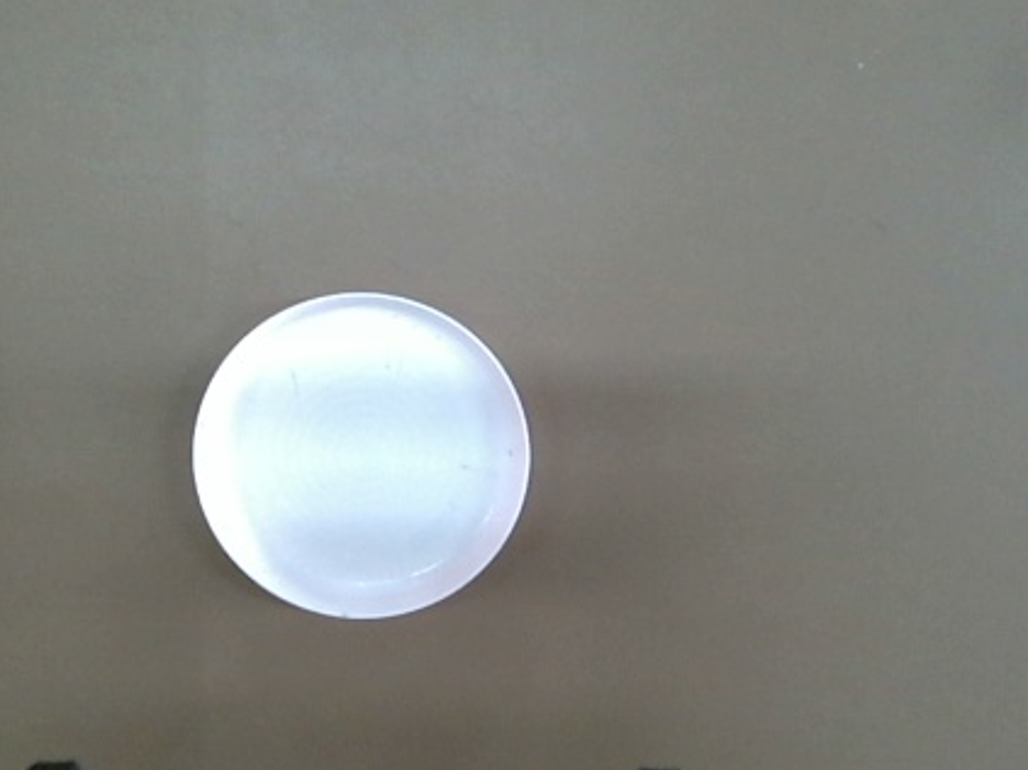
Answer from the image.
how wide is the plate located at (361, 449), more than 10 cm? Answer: yes
